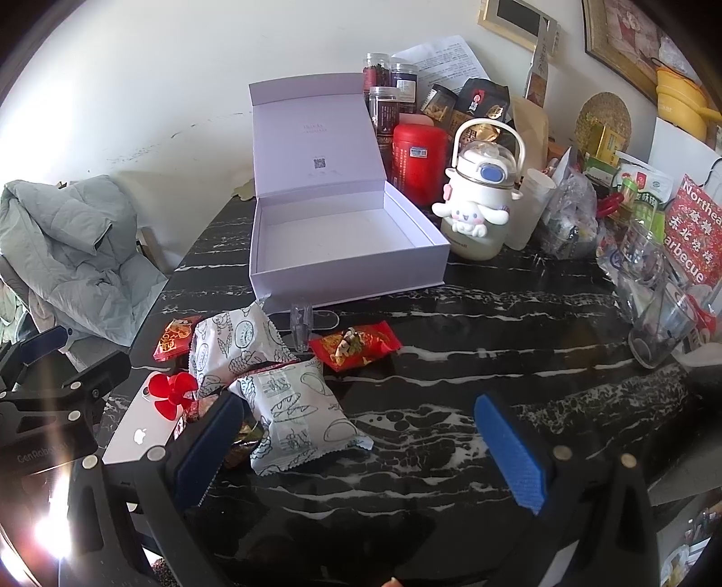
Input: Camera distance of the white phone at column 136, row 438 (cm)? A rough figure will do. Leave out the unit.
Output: 18
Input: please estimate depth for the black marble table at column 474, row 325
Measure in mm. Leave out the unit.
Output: 291
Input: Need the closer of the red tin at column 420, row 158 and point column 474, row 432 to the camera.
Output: point column 474, row 432
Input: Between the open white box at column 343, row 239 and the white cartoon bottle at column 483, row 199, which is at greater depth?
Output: open white box
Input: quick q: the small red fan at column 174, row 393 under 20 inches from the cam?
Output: Yes
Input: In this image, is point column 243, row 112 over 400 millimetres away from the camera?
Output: Yes
